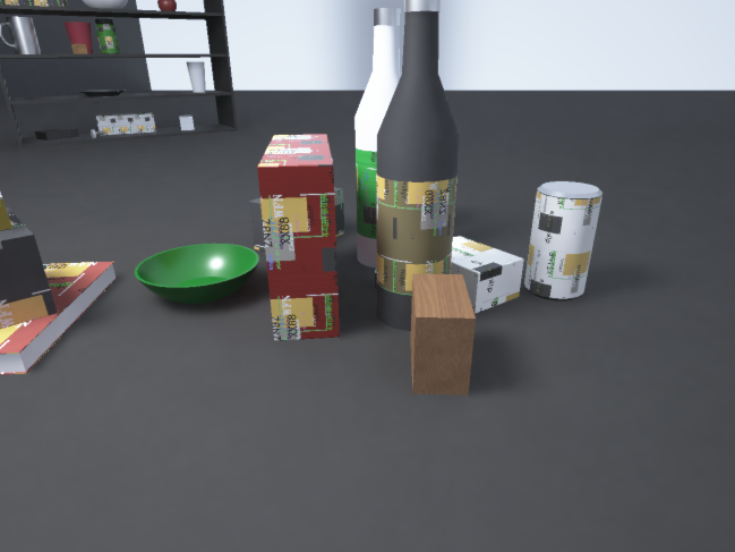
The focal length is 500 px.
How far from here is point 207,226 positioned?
0.835 meters

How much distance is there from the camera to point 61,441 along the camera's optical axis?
0.355m

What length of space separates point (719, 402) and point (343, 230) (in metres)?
0.534

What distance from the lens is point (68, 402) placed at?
396mm

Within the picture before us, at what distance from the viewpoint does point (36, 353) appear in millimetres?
454

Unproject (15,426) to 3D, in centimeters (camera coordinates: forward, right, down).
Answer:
(37.0, -26.5, 11.4)

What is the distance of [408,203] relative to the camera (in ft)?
1.480

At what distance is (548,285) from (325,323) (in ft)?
0.839

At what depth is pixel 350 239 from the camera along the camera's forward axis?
2.508 feet

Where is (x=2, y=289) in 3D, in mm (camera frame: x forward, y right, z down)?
(457, -337, 13)

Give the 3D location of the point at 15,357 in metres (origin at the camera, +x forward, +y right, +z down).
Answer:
(0.430, -0.307, 0.071)

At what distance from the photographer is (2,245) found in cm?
44.8

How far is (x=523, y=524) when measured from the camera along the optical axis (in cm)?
28.8

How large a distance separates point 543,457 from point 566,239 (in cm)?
26.8

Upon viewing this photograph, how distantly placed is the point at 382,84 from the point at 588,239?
289 millimetres

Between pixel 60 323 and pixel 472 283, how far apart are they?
0.423m

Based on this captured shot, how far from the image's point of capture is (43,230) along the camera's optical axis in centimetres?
82.0
